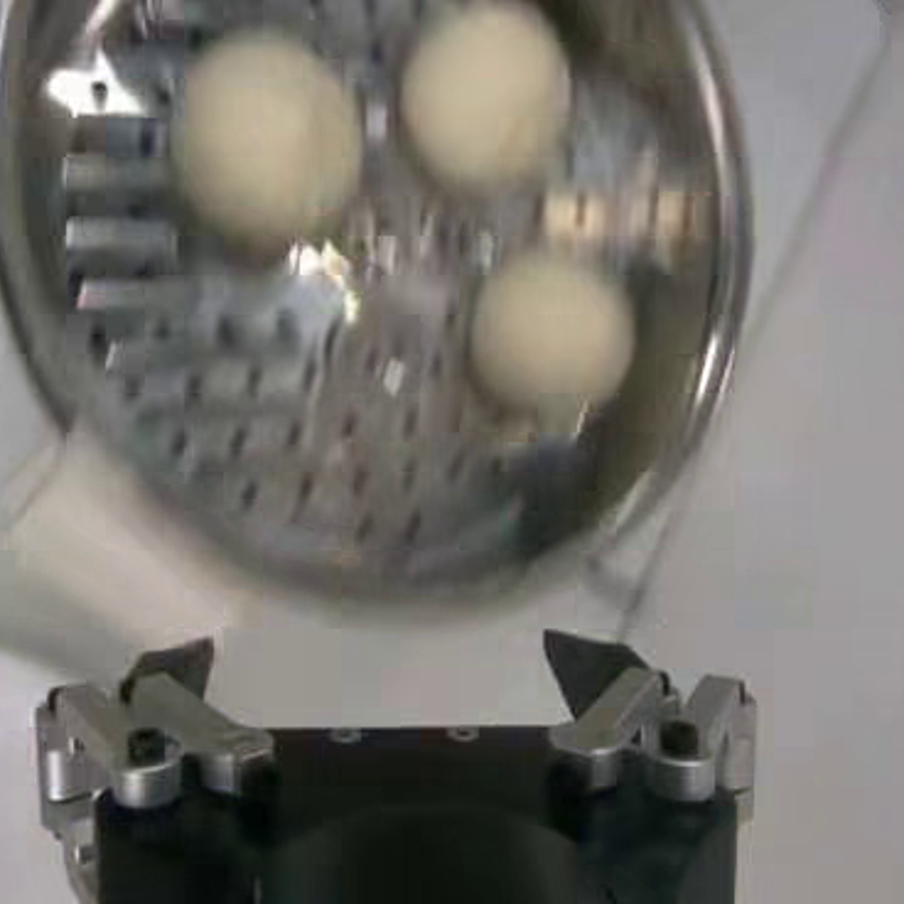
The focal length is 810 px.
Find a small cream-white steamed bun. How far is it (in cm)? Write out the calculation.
Position in the image: (268, 133)
Edge pixels: (190, 70), (335, 214)
Span in the image = sqrt((335 - 190)^2 + (214 - 70)^2) = 204 px
True span: about 7.3 cm
Depth = focal length * true span / span in the image = 810 * 7.3 / 204 = 29.0 cm
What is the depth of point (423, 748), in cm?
15.6
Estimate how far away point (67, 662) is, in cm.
44.4
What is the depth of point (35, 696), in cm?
41.8
